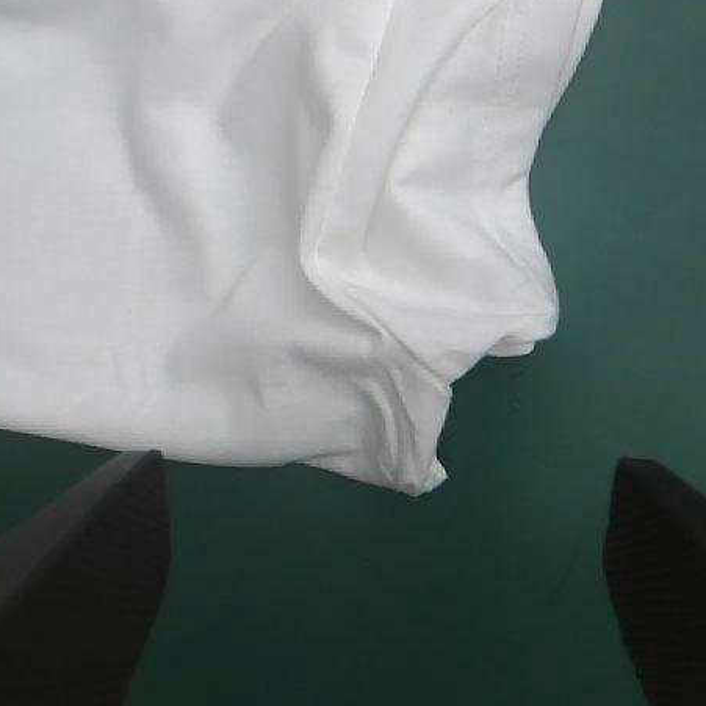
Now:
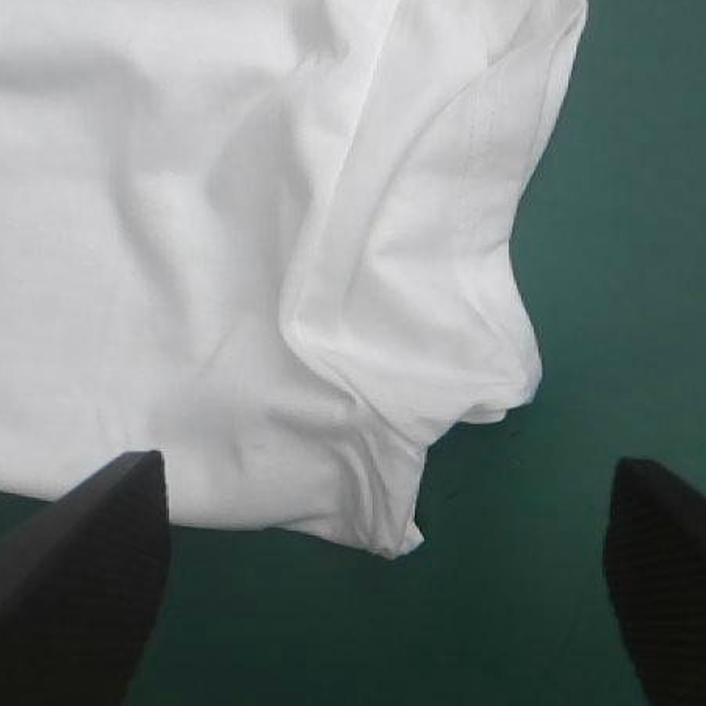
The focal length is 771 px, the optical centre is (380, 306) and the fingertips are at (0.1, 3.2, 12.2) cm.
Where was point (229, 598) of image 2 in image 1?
[250, 535]
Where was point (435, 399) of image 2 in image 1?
[463, 332]
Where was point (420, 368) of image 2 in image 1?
[443, 302]
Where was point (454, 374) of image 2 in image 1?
[481, 307]
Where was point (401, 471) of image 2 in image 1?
[428, 406]
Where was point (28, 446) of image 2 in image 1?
[43, 386]
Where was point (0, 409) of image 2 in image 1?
[12, 349]
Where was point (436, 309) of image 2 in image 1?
[459, 241]
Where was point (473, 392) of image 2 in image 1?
[501, 323]
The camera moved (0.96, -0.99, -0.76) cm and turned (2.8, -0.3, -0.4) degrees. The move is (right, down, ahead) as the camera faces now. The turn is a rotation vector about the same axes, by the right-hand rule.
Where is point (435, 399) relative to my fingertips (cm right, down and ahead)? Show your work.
In image 1: (463, 332)
Lens distortion: small
Corrected for the turn = (463, 332) rotated by (-2.8, 0.3, 0.4) degrees = (467, 370)
Parallax in x = 467 − 435 = 32 px
Pixels from centre = 467 − 380 = 87 px
Depth = (focal length × move right − pixels from centre × move ahead) ÷ parallax = (771 × 0.96 − 87 × (-0.76)) ÷ 32 = (740.16 − (-66.12)) ÷ 32 = 806.28 ÷ 32 = 25.2 cm
Right of the camera = (x − centre x) × depth ÷ focal length = (435 − 380) × 25.2 ÷ 771 = 1.8 cm
Down from the camera = (y − centre y) × depth ÷ focal length = (399 − 306) × 25.2 ÷ 771 = 3.0 cm
From the fingertips = (right, down, depth) − fingertips = (1.8, 3.0, 25.2) − (0.1, 3.2, 12.2) = (1.7, -0.2, 13.0) cm
Would closing now pinch that exact spot? no
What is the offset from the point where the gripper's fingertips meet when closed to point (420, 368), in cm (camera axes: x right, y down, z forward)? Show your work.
In image 1: (443, 302)
Lens distortion: small
Corrected for the turn = (443, 302) rotated by (-2.8, 0.3, 0.4) degrees = (447, 340)
Parallax in y = 340 − 368 = -28 px
Pixels from centre = 340 − 306 = 34 px
Depth = (focal length × move down − pixels from centre × move ahead) ÷ parallax = (771 × (-0.99) − 34 × (-0.76)) ÷ (-28) = (-763.29 − (-25.84)) ÷ (-28) = -737.45 ÷ (-28) = 26.3 cm
Right of the camera = (x − centre x) × depth ÷ focal length = (420 − 380) × 26.3 ÷ 771 = 1.4 cm
Down from the camera = (y − centre y) × depth ÷ focal length = (368 − 306) × 26.3 ÷ 771 = 2.1 cm
From the fingertips = (right, down, depth) − fingertips = (1.4, 2.1, 26.3) − (0.1, 3.2, 12.2) = (1.3, -1.1, 14.1) cm
Would closing now pinch that exact spot? no
